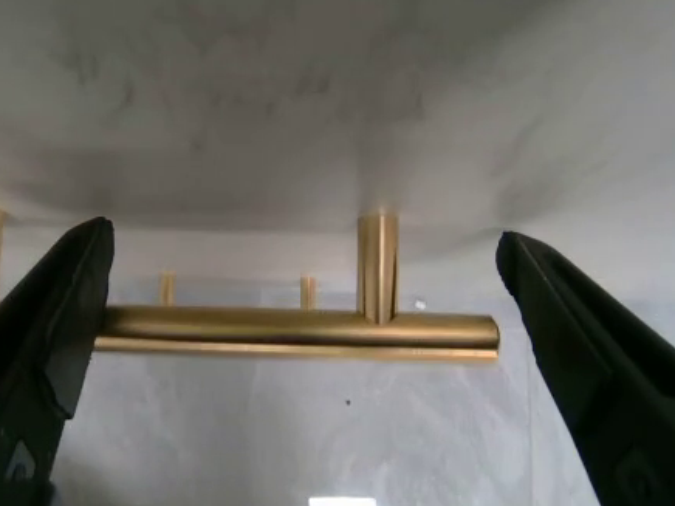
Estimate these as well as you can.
camera to the spot at pixel <533, 457> distance pls about 53.3cm
How far off is the spot at pixel <76, 443> from the spot at pixel <503, 369>? about 44.5cm
Can you tell how far the spot at pixel <250, 390> is from the camera? about 51.0cm
distance from camera to the spot at pixel <76, 443>? about 48.4cm
please estimate depth for the spot at pixel <418, 483> about 51.7cm
Tell me the distance from the viewpoint to the spot at pixel <189, 378>. about 50.5cm
How much distance separates the camera from the spot at pixel <503, 369>? about 54.1cm
What is the distance between the camera and the spot at pixel <124, 404>? about 49.5cm
